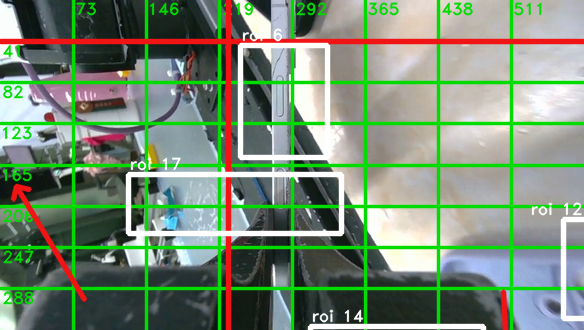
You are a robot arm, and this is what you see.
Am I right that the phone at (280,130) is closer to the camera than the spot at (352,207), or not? yes
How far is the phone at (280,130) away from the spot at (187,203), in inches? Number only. 17.4
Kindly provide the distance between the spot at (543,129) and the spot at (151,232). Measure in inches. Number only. 34.9
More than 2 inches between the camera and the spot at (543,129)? yes
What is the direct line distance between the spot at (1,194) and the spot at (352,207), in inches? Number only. 208.3
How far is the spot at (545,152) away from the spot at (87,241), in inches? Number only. 224.3
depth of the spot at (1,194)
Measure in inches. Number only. 151.0
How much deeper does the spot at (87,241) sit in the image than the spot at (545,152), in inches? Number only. 176.7
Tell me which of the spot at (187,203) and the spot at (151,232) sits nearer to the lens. spot at (187,203)
